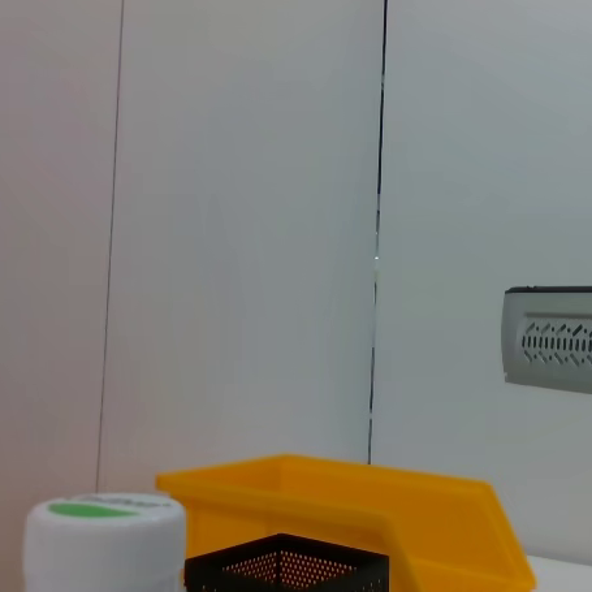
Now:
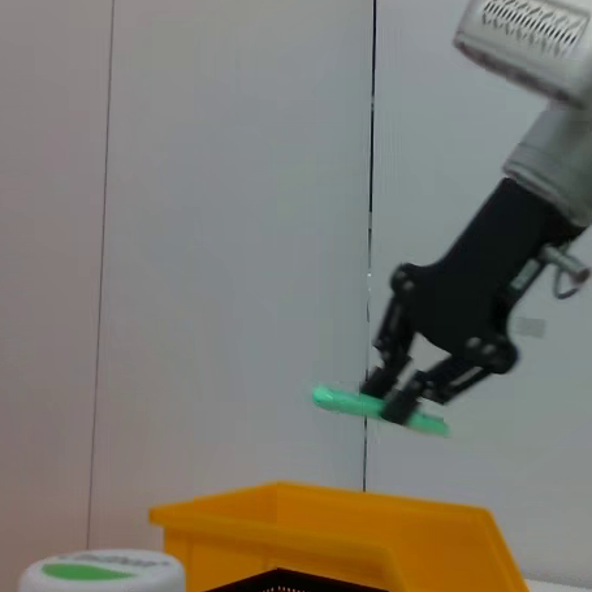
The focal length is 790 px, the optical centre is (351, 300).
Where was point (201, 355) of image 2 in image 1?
[209, 328]
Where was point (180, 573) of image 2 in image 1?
[181, 514]
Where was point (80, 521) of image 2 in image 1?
[88, 486]
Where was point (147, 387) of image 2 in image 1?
[156, 357]
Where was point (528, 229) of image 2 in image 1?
moved
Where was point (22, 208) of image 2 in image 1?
[34, 177]
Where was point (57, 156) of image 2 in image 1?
[69, 126]
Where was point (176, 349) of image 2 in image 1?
[184, 321]
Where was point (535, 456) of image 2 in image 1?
[539, 434]
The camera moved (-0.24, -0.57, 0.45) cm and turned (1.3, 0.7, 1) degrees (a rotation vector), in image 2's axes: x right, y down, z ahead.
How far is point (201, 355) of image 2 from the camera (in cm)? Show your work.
Match in image 1: (209, 328)
Lens distortion: small
With the camera's turn undone = (209, 328) rotated by (-1.3, -0.7, -1) degrees = (200, 349)
Parallax in y = 349 - 355 = -6 px, too small to triangulate
Estimated depth ~ 71.4 cm
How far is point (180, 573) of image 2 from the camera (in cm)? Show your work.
Match in image 1: (181, 514)
Lens distortion: small
With the camera's turn undone = (181, 514) rotated by (-1.3, -0.7, -1) degrees = (174, 537)
Parallax in y = 537 - 573 = -36 px
Pixels from centre = 537 - 300 = 237 px
Depth = (focal length * move down - pixels from centre * move ahead) / parallax = (790 * (-0.57) - 237 * 0.45) / (-36) = (-450.3 - 106.65) / (-36) = -556.95 / (-36) = 15.5 cm
